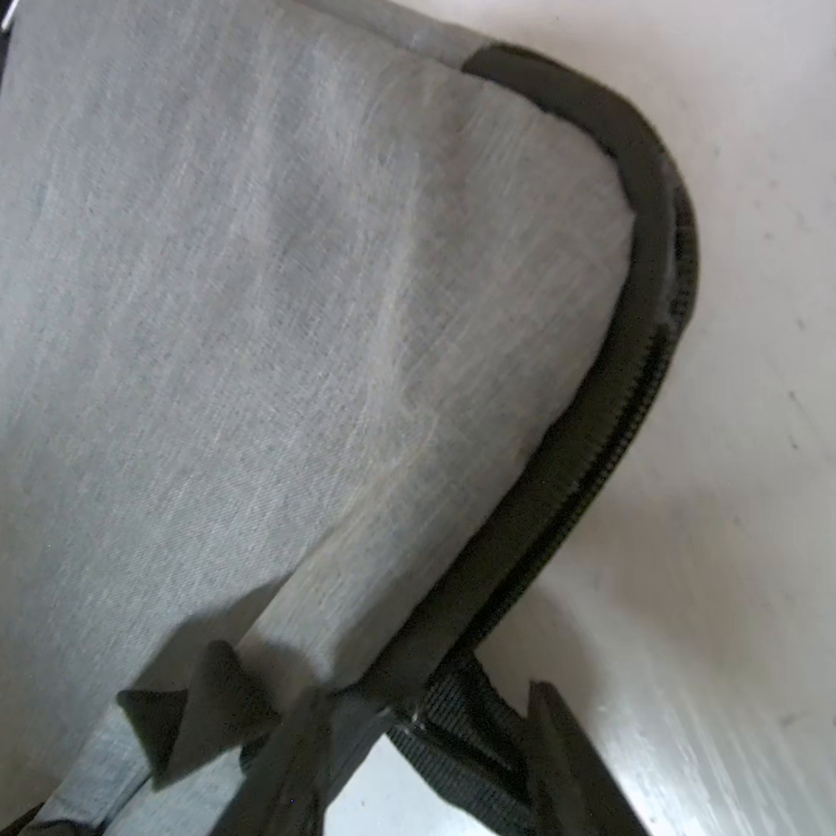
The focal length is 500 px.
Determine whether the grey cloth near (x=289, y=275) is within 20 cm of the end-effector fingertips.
yes

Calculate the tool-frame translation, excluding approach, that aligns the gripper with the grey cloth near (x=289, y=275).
left: 3.2 cm and up: 6.5 cm

